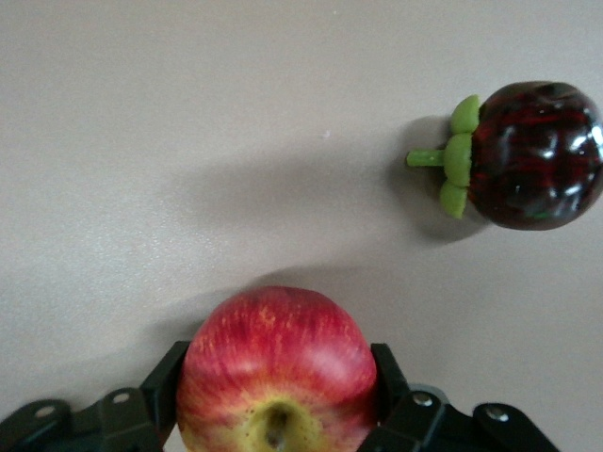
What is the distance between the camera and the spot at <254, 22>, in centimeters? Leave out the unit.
17.4

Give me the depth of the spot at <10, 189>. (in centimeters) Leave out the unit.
16.5

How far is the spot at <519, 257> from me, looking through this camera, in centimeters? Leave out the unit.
19.3

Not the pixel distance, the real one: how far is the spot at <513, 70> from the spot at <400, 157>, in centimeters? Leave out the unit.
7.7

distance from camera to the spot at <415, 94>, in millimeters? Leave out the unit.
184

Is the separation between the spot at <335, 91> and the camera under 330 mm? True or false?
True.

